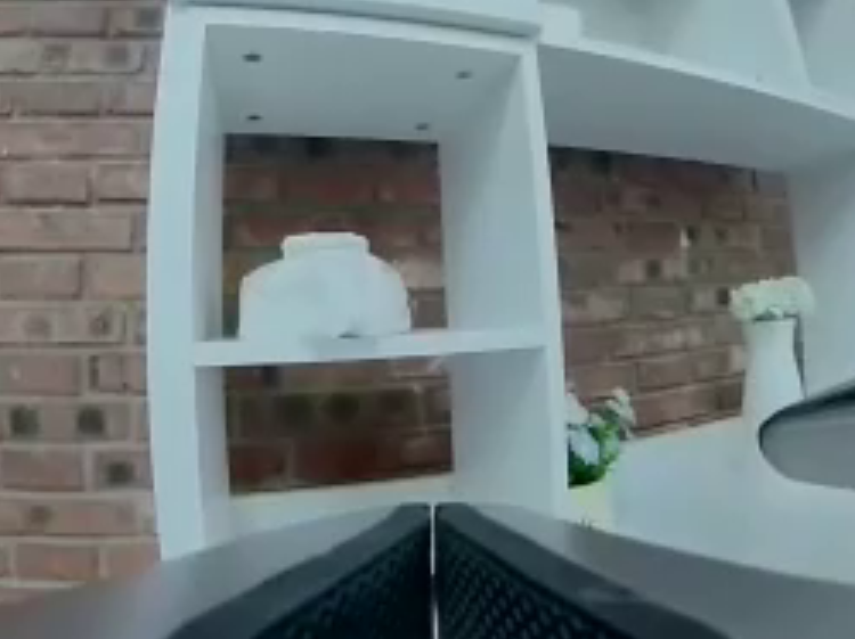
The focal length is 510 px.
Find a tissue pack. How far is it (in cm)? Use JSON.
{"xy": [316, 288], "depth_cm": 32.8}
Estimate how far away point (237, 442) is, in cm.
58.7
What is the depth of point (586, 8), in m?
0.743
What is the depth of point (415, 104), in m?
0.509
